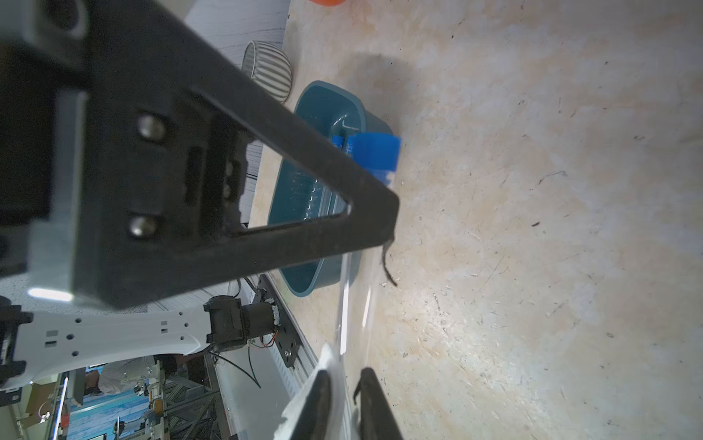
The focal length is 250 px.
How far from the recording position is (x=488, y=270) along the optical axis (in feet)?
0.689

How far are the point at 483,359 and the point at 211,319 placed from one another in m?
0.410

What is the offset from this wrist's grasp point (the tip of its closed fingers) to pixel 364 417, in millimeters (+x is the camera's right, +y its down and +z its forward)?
(5, -1, -24)

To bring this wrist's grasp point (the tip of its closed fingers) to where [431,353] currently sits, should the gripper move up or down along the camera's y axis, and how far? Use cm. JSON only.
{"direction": "down", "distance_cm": 6.4}

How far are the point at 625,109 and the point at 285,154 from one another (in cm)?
21.4

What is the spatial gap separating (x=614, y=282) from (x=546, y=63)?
14.8 centimetres

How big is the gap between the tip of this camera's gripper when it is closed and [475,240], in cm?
17.3

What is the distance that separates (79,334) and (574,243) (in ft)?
1.672

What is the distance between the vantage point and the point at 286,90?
1.492ft

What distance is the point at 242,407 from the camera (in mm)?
675

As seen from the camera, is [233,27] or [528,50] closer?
[528,50]

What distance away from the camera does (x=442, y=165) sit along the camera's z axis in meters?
0.241

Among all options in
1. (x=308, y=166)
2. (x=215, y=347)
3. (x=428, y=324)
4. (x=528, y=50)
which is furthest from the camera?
(x=215, y=347)

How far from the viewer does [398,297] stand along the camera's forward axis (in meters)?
0.283

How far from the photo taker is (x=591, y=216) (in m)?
0.162

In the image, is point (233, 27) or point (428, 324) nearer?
point (428, 324)

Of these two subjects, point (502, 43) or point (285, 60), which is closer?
point (502, 43)

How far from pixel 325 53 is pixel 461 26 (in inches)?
8.94

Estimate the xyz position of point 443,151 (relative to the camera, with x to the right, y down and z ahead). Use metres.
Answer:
(0.095, -0.074, 0.240)

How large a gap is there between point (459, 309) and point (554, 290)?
7.4 cm

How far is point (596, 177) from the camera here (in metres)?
0.160

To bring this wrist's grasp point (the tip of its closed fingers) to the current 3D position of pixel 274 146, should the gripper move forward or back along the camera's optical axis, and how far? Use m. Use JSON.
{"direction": "back", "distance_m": 0.036}

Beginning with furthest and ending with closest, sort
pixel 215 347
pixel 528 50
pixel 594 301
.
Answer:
pixel 215 347, pixel 528 50, pixel 594 301

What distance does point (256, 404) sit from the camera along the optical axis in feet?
1.971

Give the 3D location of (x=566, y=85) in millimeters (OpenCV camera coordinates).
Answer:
(153, -97, 172)

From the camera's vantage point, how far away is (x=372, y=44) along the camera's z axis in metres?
0.310

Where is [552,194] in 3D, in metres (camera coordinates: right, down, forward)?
(0.148, -0.026, 0.178)
